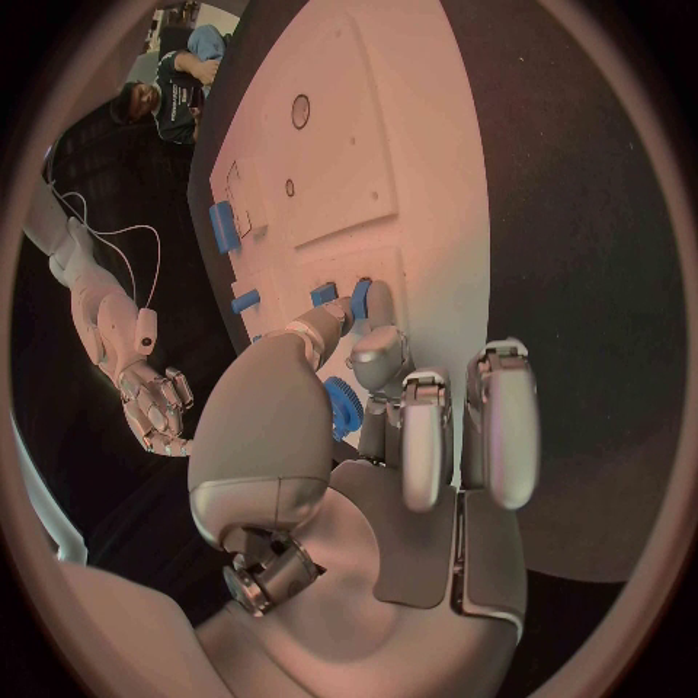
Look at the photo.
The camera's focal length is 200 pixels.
Looking through the camera, pixel (426, 307) is about 0.119 metres away.
The range from the camera to the small peg near (361, 298) is 0.123 metres.
The actual distance between pixel (426, 307) and the small peg near (361, 298) is close to 0.042 metres.
Depth comparison of pixel (189, 418) and pixel (367, 191): the farther is pixel (189, 418).
Of the two, pixel (351, 268) and pixel (429, 282), the farther is pixel (351, 268).
From the viewpoint of this photo, pixel (432, 335) is 0.124 metres away.
From the viewpoint of this photo, pixel (431, 322) is 0.121 metres away.
